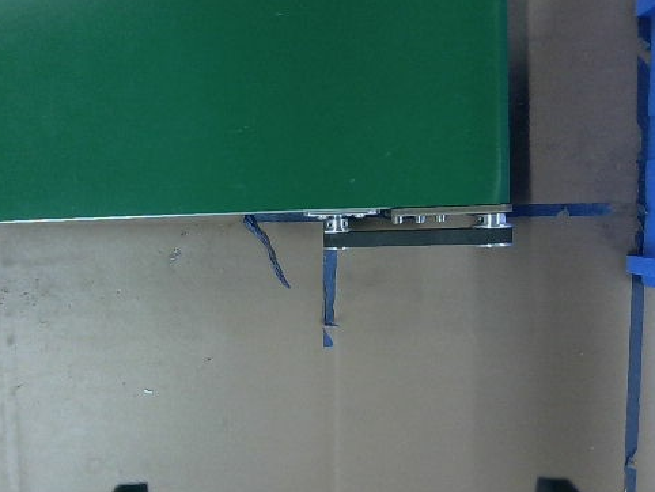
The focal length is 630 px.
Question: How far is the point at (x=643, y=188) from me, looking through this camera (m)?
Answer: 0.496

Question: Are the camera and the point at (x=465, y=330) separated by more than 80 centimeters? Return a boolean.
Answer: False

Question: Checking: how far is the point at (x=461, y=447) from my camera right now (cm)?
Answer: 49.8

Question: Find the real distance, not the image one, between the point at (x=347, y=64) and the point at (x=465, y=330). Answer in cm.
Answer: 22.2

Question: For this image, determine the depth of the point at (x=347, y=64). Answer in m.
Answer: 0.408

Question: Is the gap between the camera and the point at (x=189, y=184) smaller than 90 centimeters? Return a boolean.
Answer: True

